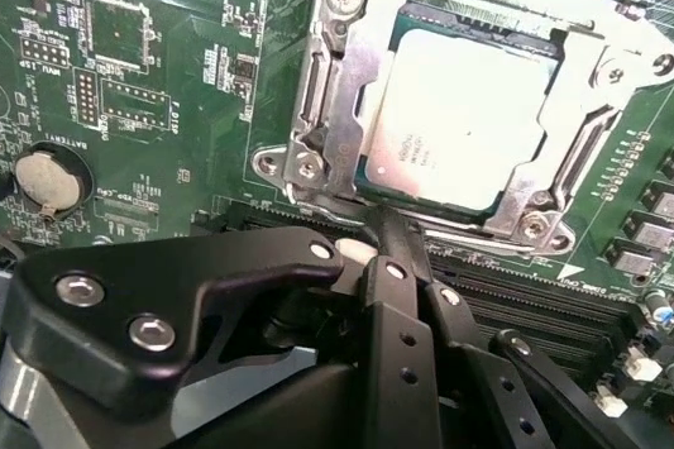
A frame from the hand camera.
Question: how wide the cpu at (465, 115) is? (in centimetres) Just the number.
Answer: 4.4

